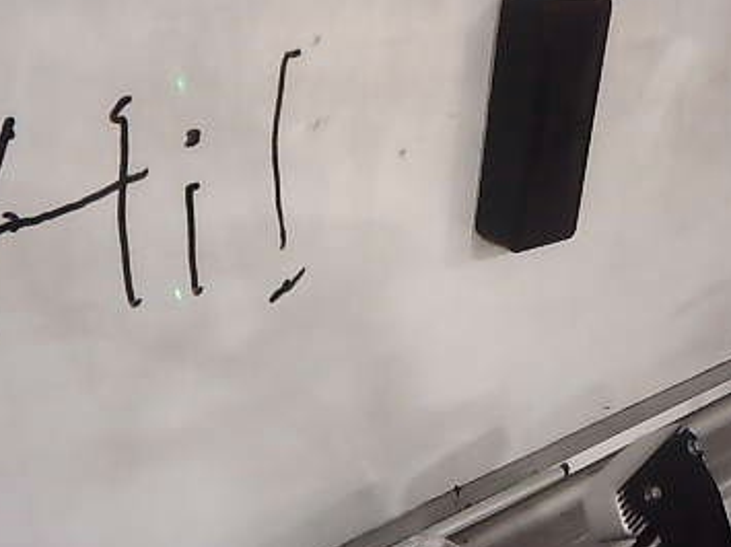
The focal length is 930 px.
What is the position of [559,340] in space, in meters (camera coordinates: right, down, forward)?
(0.115, 0.040, 0.550)

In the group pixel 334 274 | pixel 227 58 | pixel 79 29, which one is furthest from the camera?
pixel 334 274

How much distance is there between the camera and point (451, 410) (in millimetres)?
514

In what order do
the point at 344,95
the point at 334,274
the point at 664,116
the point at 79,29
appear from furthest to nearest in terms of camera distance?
the point at 664,116 → the point at 334,274 → the point at 344,95 → the point at 79,29

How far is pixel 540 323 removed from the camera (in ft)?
1.748

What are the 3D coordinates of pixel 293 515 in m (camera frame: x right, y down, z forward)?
(-0.036, 0.120, 0.469)

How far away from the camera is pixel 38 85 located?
0.312 metres

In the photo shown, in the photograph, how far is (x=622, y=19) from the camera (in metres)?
0.472

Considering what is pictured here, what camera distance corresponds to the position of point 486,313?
1.634 feet

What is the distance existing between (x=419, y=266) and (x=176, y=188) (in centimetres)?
14.0

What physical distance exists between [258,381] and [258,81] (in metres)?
0.136

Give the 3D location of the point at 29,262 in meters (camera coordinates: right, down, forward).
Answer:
(-0.117, -0.004, 0.335)

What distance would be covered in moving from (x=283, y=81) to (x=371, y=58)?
0.043 meters

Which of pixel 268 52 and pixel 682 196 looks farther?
pixel 682 196

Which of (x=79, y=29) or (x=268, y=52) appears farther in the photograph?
(x=268, y=52)

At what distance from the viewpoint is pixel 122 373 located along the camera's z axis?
375 mm

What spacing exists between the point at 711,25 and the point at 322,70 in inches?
10.29

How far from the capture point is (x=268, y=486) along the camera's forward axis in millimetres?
450

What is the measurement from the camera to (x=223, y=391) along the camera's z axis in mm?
410

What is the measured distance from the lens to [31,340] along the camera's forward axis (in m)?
0.347

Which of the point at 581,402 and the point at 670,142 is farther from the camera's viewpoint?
the point at 581,402

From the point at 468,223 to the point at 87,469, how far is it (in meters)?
0.209

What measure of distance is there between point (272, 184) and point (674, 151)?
0.276 m
